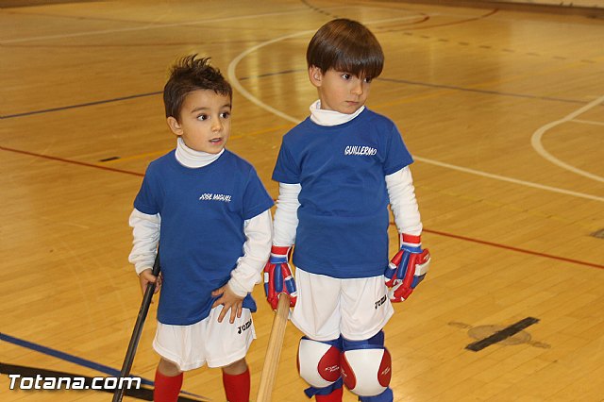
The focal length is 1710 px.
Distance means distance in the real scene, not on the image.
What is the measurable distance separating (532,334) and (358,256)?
2650mm

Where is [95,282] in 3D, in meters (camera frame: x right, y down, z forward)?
(-1.07, 0.42, 8.86)

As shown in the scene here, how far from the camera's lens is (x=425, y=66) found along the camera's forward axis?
21618mm

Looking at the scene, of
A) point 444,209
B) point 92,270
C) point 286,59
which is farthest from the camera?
point 286,59

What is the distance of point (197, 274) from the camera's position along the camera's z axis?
5120 mm

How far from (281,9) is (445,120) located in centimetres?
1803

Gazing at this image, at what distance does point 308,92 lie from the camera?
731 inches

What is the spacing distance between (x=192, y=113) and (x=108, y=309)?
3.37 metres

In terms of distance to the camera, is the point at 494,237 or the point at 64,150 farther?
the point at 64,150

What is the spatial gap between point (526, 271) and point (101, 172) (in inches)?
179

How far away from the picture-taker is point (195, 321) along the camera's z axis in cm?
518

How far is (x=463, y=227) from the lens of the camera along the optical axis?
10365 millimetres

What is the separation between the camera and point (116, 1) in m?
36.6

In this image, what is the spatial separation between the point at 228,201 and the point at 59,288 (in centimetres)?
387

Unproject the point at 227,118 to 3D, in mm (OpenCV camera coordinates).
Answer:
(-223, -249, 5151)

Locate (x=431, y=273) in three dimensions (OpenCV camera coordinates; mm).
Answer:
(689, 383, 9067)

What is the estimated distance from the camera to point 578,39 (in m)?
26.0

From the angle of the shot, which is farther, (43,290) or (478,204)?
(478,204)

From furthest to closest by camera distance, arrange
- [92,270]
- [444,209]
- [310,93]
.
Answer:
[310,93], [444,209], [92,270]

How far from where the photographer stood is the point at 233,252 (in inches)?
202

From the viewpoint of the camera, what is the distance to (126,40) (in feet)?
84.7

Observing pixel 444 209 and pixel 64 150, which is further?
pixel 64 150

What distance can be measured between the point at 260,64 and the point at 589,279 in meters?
13.5
